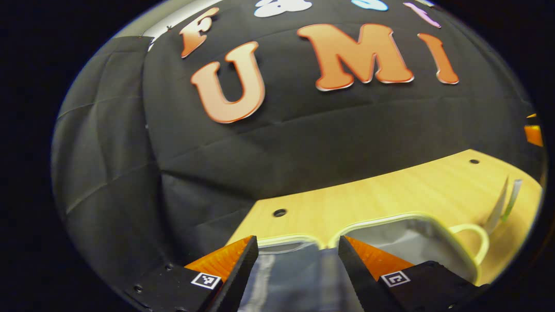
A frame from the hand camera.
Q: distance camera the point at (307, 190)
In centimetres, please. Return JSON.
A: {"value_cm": 63.2}
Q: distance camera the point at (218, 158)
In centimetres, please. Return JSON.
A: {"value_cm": 62.5}
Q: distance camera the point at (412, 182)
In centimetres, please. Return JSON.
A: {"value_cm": 45.5}
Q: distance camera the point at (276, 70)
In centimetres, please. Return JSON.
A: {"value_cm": 48.8}
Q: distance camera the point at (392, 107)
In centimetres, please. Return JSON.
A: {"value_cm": 47.5}
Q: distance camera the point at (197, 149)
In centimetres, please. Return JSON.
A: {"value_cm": 62.3}
